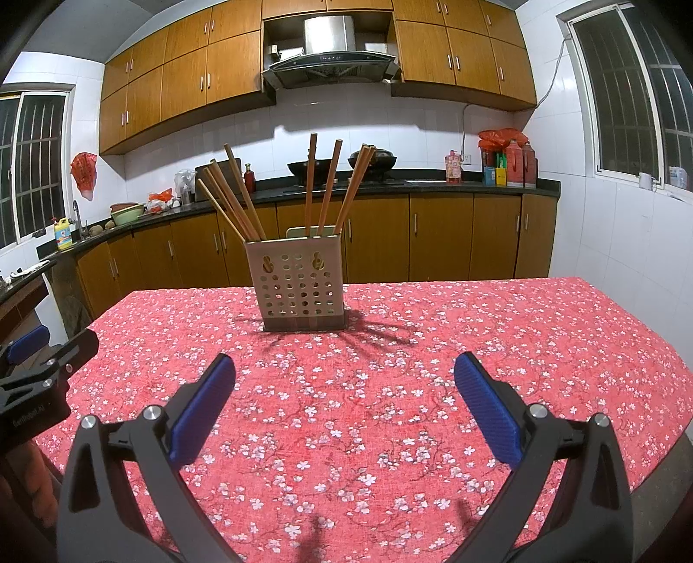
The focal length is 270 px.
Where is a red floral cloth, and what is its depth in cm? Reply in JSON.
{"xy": [345, 446], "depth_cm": 20.8}
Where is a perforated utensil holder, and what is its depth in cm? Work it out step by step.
Location: (297, 274)
Endpoints: (254, 288), (342, 282)
Apparent size = √((342 − 254)² + (288 − 282)²) = 88 px
Physical size ≈ 12.6 cm
Depth = focal length × physical size / apparent size = 270 × 12.6 / 88 = 38.7 cm
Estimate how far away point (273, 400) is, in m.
0.265
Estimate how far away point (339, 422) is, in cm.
23.6
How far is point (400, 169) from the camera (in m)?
1.872
